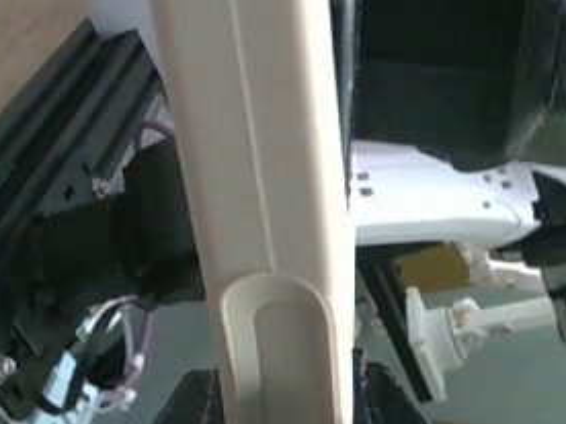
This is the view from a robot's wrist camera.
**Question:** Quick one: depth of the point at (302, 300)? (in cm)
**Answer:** 7.0

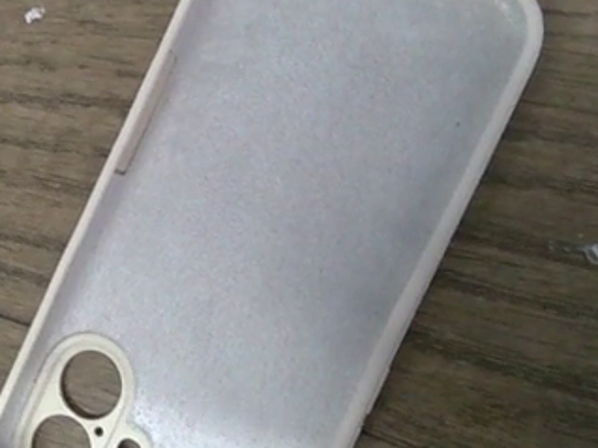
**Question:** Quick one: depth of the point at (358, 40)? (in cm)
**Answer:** 17.2

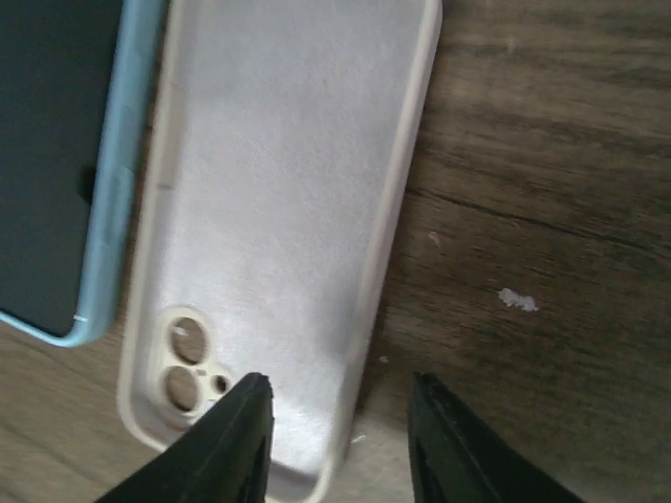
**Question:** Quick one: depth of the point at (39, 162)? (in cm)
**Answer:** 14.2

